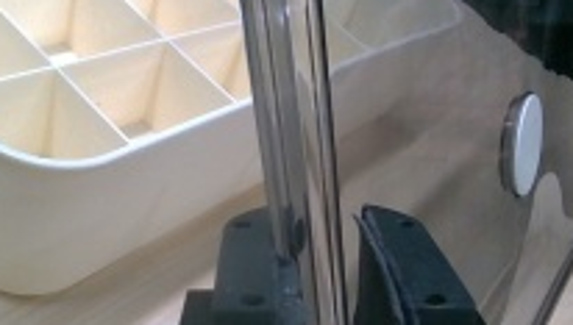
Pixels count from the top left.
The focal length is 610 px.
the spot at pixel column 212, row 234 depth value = 268mm
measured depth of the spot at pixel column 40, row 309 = 208mm
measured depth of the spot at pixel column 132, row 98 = 272mm
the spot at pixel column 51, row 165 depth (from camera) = 155mm
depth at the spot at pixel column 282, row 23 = 75mm
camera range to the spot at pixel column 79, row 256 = 201mm
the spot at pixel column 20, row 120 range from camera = 225mm
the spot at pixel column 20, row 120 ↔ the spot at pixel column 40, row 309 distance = 71mm
